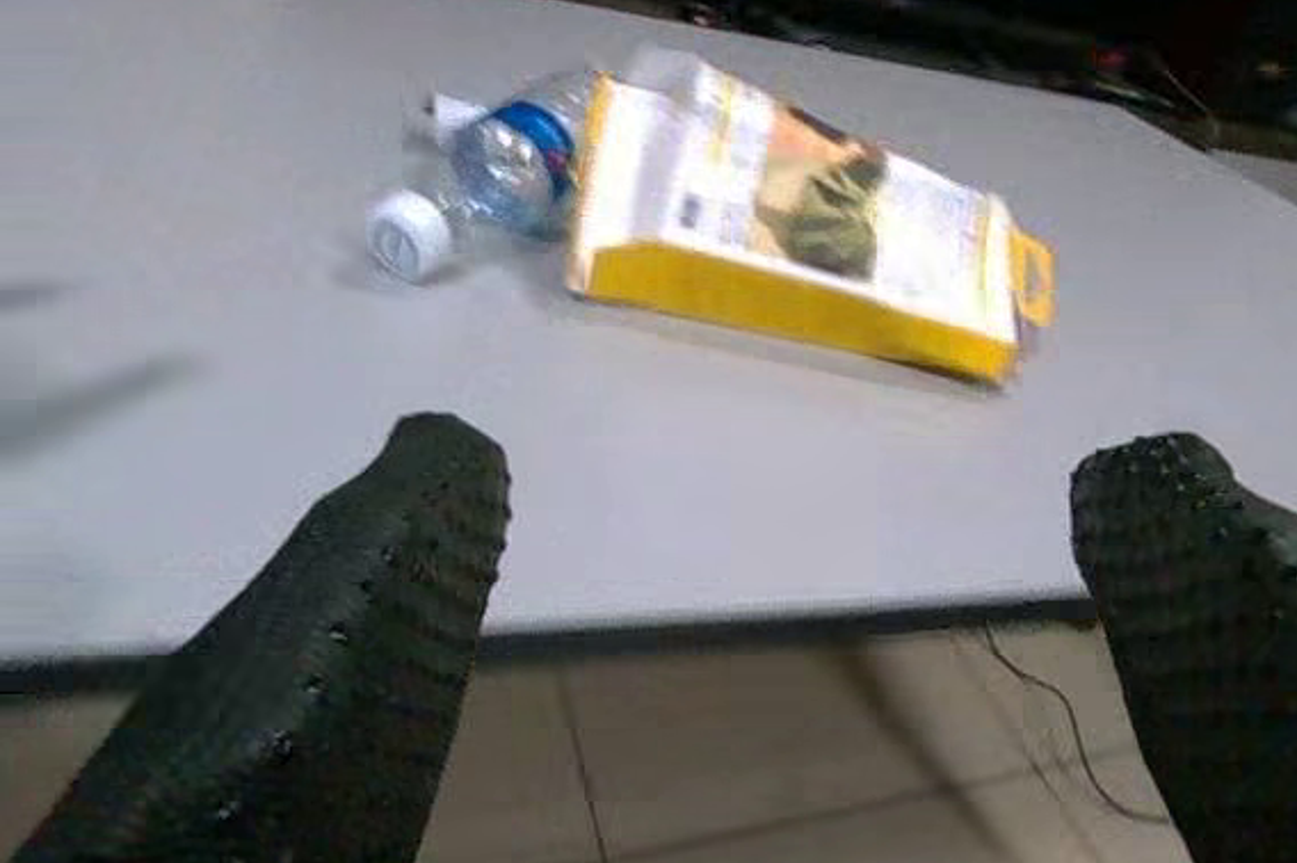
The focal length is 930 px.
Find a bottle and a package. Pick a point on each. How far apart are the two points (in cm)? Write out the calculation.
Bottle: pixel (498, 170), depth: about 37.6 cm
Package: pixel (734, 211), depth: about 36.1 cm
Offset across the image: about 9.7 cm
Depth offset = 37.6 - 36.1 = 1.5 cm
Total distance = sqrt(offset across the image^2 + depth offset^2) = sqrt(9.7^2 + 1.5^2) = 9.8 cm
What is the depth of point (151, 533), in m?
0.220
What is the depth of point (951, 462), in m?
0.328
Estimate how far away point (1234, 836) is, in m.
0.074
